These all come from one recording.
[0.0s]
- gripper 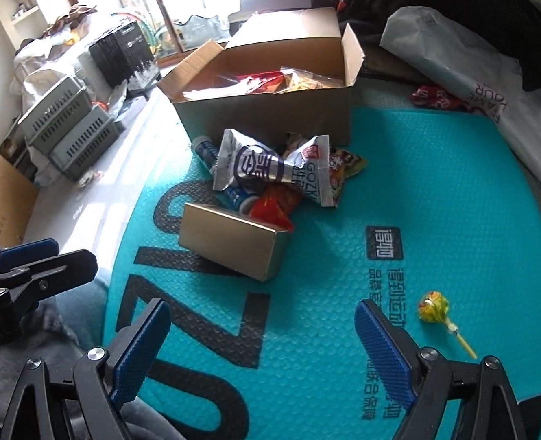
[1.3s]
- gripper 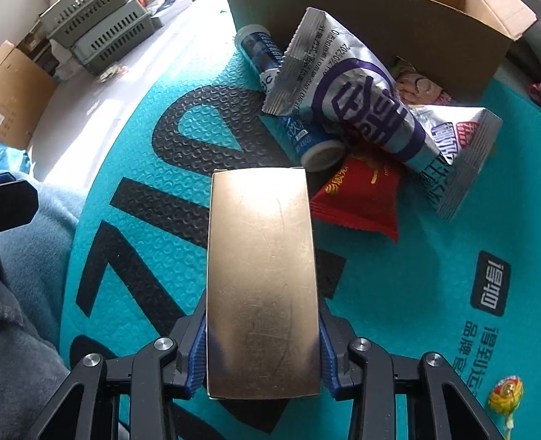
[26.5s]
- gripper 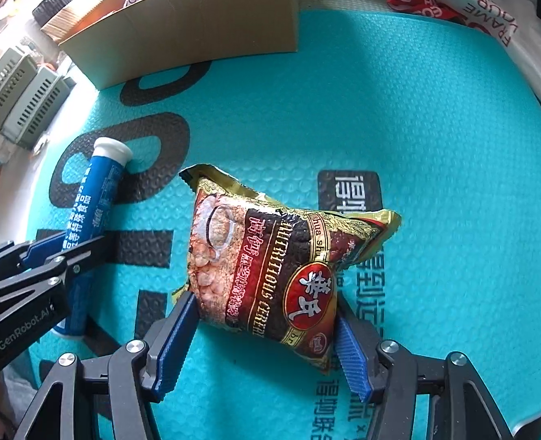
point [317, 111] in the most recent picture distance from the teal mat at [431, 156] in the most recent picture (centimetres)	8.4
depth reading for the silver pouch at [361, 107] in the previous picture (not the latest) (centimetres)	10.1
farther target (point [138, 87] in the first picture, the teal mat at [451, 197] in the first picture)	point [138, 87] in the first picture
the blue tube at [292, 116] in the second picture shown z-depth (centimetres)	13.4
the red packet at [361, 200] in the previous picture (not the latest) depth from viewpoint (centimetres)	11.8
